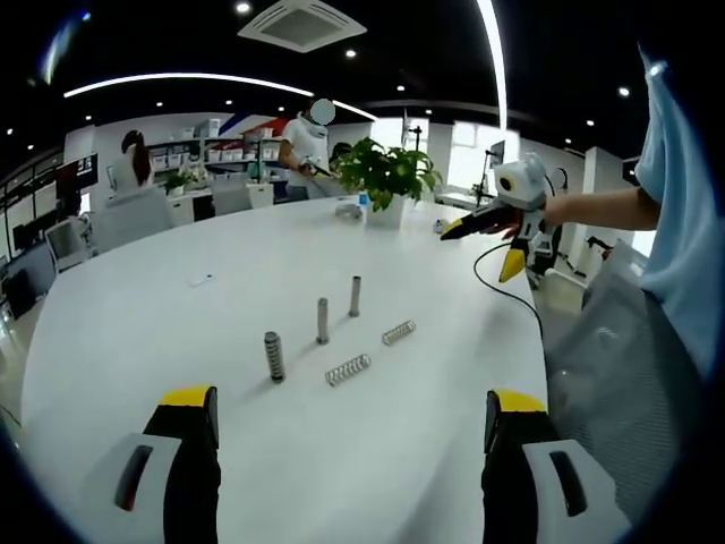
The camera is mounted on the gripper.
Quick one: the spot at x=159, y=339 nearer the lens than the spot at x=455, y=184?
=> yes
From this vantage point, how far off is the spot at x=406, y=346? A rough figure will do.
=> 29 cm, roughly.
Okay, the spot at x=394, y=126 versus the spot at x=539, y=226: which one's closer to the camera?
=> I'd say the spot at x=539, y=226.
Can you tell how far the spot at x=304, y=181 is from the camera? A rough figure will do.
=> I'd say 149 cm.
If I'm looking through this camera, how far away is the spot at x=479, y=288? A rough figure will do.
=> Roughly 45 cm.
Give me the direct distance from the spot at x=539, y=226 to the spot at x=455, y=184. A rough figure will do.
=> 555 cm or so.
